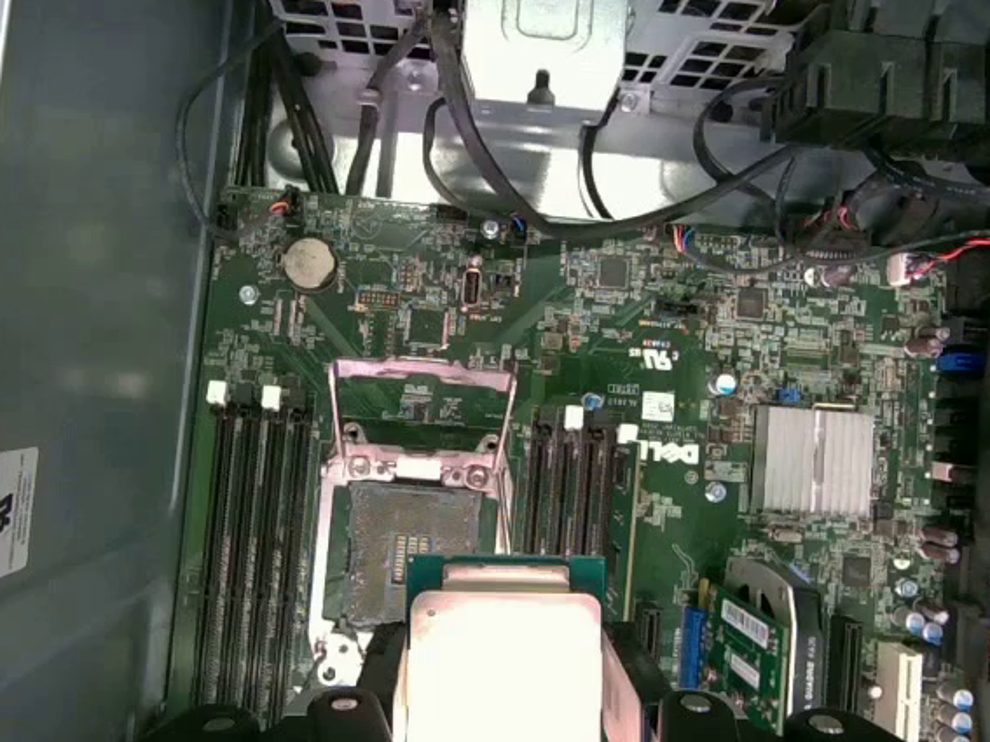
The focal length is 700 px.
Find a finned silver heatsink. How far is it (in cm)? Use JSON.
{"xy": [814, 456], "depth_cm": 27.2}
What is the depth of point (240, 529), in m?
0.271
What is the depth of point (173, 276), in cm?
24.7
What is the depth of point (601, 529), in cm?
27.5
